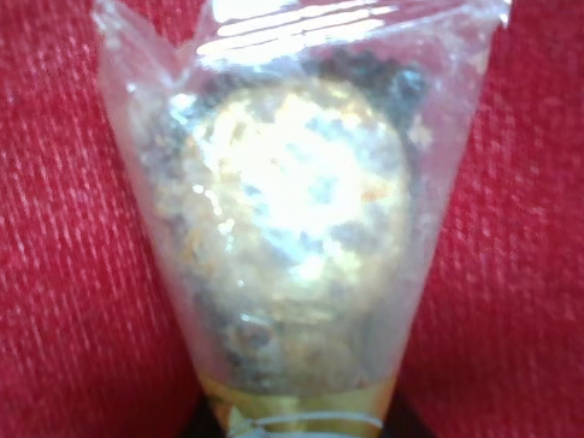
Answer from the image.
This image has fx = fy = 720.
the depth at the spot at x=19, y=373, in cm? Roughly is fine. Don't use digits. thirteen centimetres
distance camera the spot at x=435, y=384
Give it in cm. Roughly is fine. Don't use digits. fourteen centimetres
Let me know the depth of the spot at x=145, y=356. Give it in cm. Roughly is fine. Don't use digits. thirteen centimetres
Measured from the camera, is the spot at x=491, y=428 farther than the spot at x=198, y=33? yep
How much is the distance from the spot at x=491, y=428 to the spot at x=198, y=33, in cm? Roughly is fine. Don't use digits. nine centimetres
Does the spot at x=113, y=242 sit beyond the 7 centimetres mark from the camera? yep
Tell me how far it is between the spot at x=19, y=373 and the spot at x=145, y=356. Give it in cm. Roughly is fine. Don't use digits. two centimetres
So how far away from us is the spot at x=45, y=202 in this picture, in cm? Roughly is fine. Don't use digits. twelve centimetres
